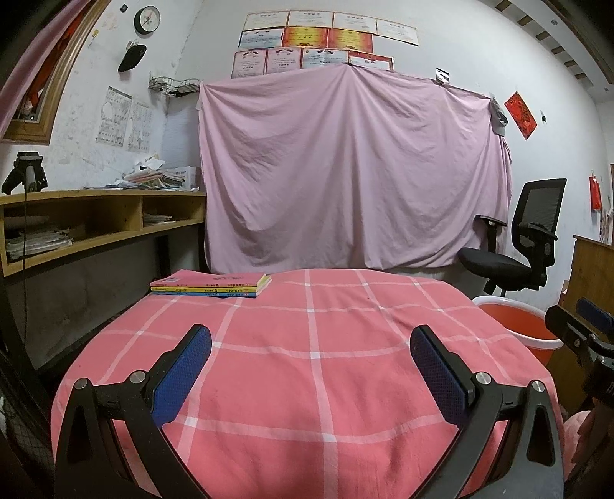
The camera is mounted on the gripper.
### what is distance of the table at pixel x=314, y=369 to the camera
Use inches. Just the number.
8.2

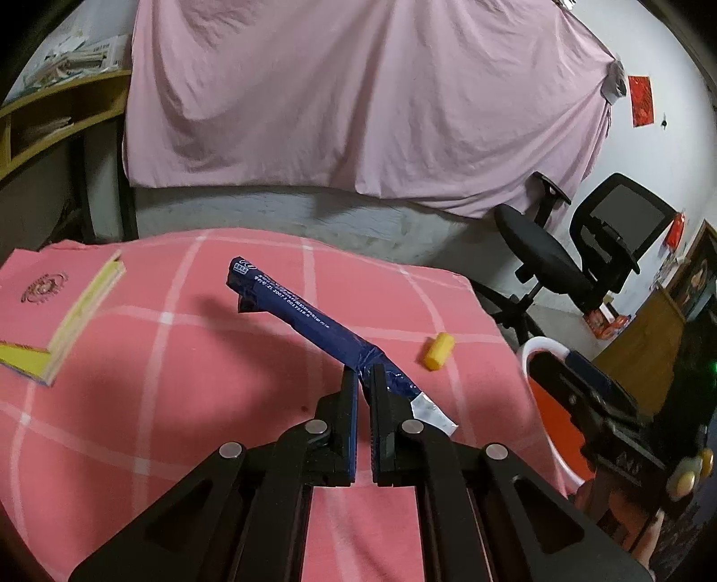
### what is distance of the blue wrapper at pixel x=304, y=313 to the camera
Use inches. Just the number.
5.2

